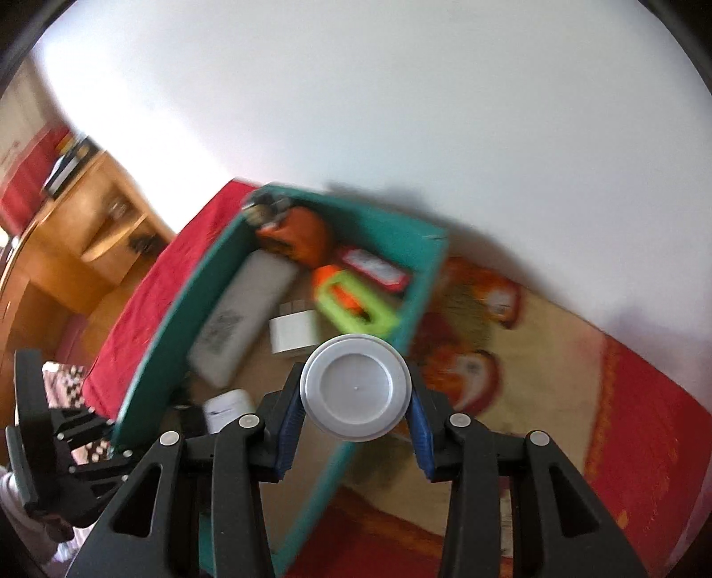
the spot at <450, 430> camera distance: 0.073 meters.
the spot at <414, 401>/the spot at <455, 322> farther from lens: The spot at <455, 322>.
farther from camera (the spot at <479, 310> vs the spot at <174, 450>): The spot at <479, 310>.
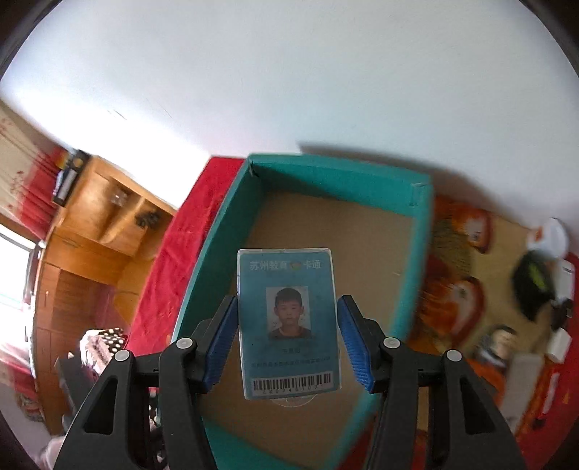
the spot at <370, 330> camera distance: 0.081 meters.
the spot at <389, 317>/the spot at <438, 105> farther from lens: The spot at <389, 317>.
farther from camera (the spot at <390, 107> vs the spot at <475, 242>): The spot at <475, 242>.
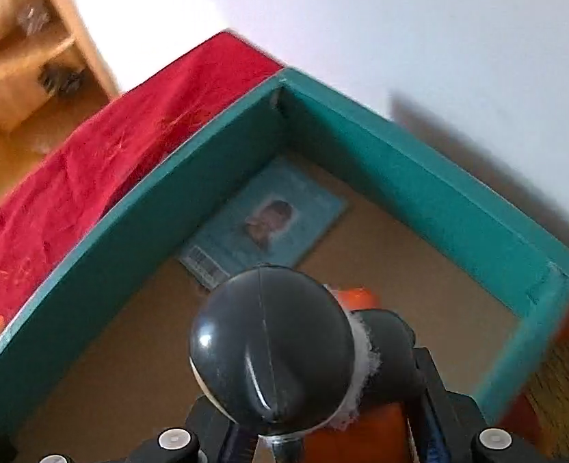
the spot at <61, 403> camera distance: 0.202 meters.
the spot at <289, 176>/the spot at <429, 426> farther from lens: The spot at <289, 176>.
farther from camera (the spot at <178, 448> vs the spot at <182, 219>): The spot at <182, 219>.
